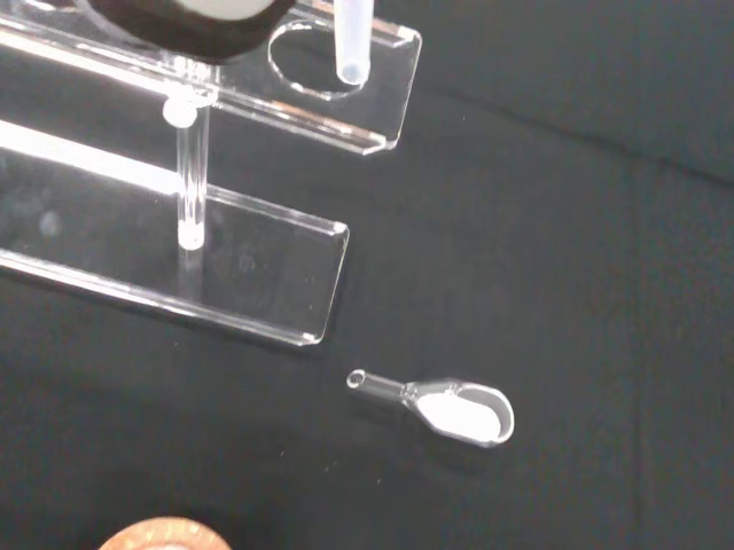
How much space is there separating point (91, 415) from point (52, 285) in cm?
8.7

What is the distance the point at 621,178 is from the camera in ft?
1.940

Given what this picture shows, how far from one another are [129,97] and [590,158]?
37.1 cm

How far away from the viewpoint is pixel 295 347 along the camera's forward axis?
1.457 ft

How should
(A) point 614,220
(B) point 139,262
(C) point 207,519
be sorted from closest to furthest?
1. (C) point 207,519
2. (B) point 139,262
3. (A) point 614,220

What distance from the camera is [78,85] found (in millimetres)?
506

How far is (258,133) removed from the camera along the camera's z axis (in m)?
0.524

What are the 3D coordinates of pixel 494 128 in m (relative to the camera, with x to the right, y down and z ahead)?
(0.104, -0.123, 0.586)

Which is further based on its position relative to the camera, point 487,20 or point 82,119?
point 487,20

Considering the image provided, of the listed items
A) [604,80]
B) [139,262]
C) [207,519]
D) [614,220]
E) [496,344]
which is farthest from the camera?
[604,80]

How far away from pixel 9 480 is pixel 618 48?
62.0 cm

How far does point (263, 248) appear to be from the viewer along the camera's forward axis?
0.475 m

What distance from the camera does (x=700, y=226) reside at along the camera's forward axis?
0.584 m

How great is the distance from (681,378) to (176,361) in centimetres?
34.9

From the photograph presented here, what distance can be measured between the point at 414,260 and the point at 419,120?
13.6 centimetres

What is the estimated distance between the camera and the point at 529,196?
0.557 m

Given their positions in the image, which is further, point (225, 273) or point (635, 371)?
point (635, 371)

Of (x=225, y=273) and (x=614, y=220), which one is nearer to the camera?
(x=225, y=273)

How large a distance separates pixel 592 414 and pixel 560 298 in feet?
0.287

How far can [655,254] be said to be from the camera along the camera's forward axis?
0.557 metres

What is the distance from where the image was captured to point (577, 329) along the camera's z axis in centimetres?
50.3

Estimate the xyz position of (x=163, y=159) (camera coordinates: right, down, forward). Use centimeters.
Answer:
(-14.4, -8.1, 49.1)

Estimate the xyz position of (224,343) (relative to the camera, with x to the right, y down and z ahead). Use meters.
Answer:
(-0.091, 0.042, 0.435)
